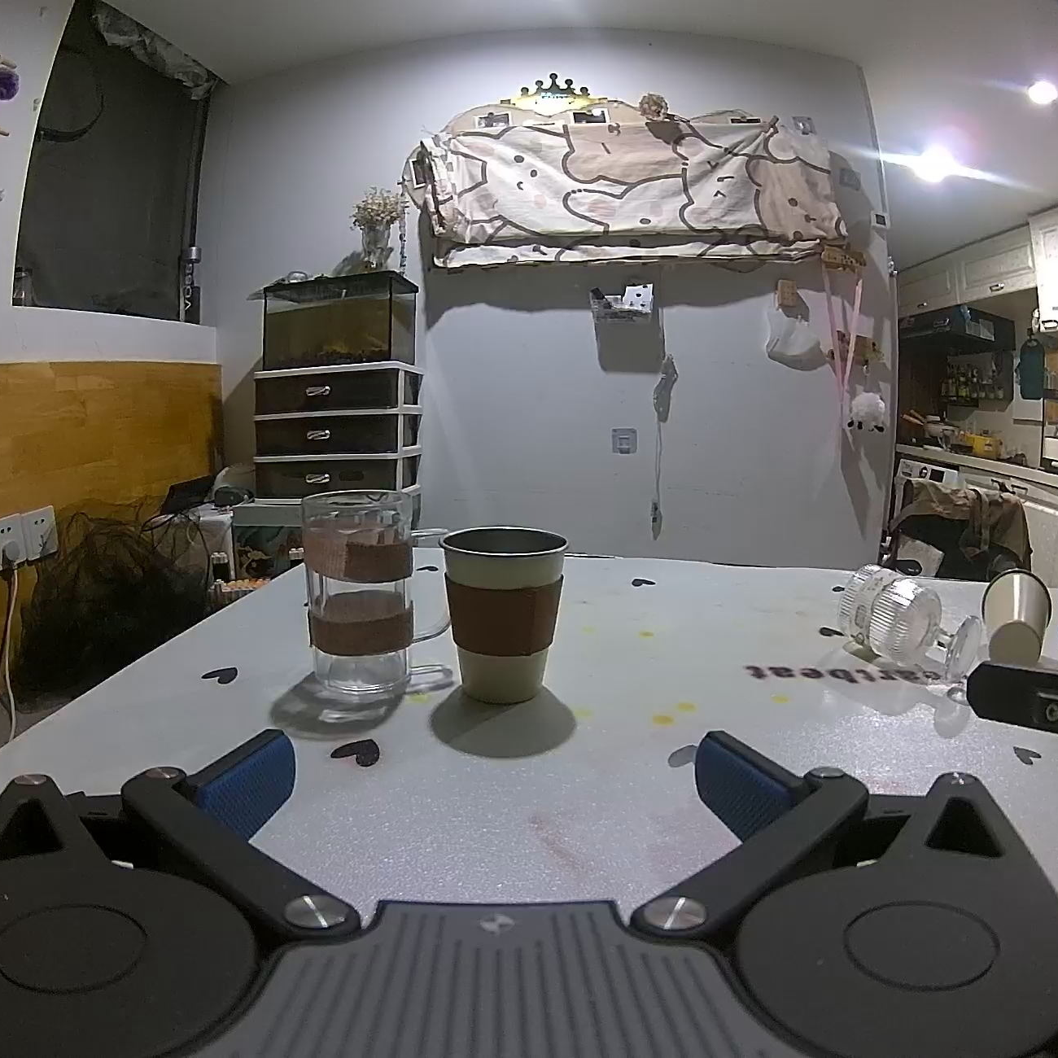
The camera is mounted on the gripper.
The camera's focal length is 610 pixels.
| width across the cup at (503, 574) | 6.7 centimetres. |
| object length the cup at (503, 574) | 12.2 centimetres. |
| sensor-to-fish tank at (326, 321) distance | 115.6 centimetres. |
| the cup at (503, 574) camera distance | 36.3 centimetres. |
